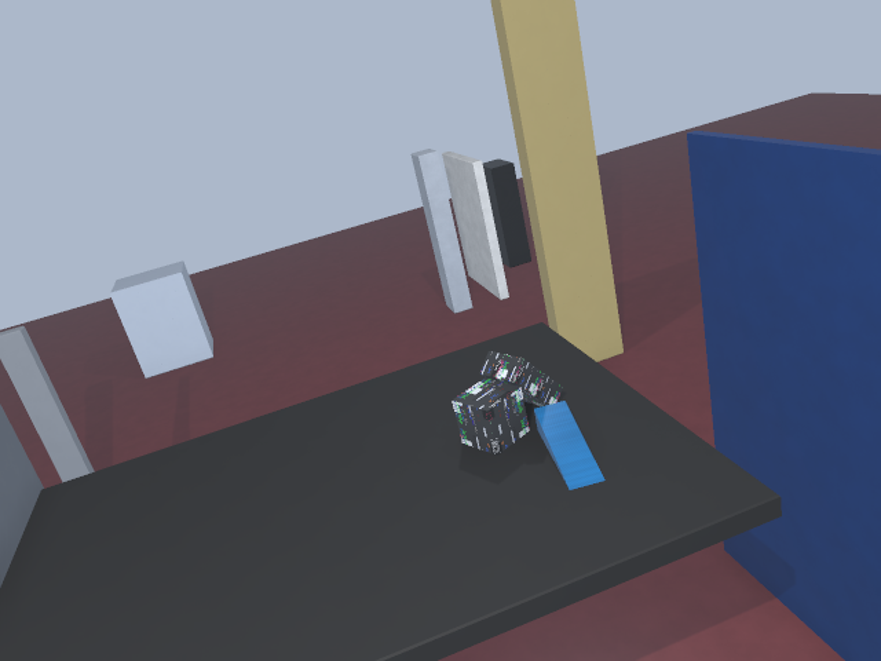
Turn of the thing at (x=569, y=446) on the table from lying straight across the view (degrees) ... 82
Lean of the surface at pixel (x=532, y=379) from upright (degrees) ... 0
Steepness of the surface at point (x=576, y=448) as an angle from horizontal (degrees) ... 13
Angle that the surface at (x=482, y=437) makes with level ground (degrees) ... 90
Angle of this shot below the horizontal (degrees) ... 22
